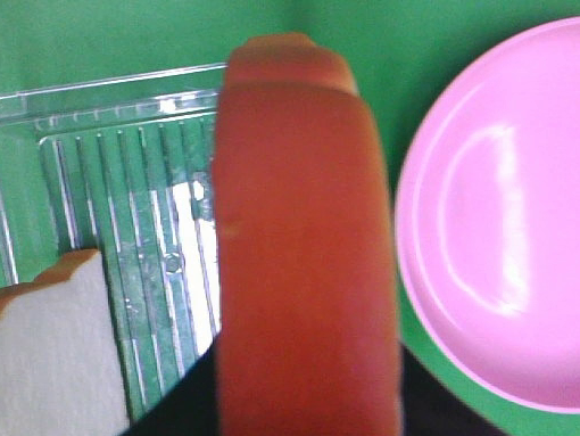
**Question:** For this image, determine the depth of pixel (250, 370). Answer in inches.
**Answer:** ~2.3 inches

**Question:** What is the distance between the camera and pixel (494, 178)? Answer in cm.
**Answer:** ~30.8 centimetres

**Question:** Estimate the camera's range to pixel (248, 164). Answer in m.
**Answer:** ~0.062 metres

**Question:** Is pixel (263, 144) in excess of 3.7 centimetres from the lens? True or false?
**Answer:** true

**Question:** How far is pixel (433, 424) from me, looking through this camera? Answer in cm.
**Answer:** ~7.5 centimetres

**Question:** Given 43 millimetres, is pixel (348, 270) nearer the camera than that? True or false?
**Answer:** false

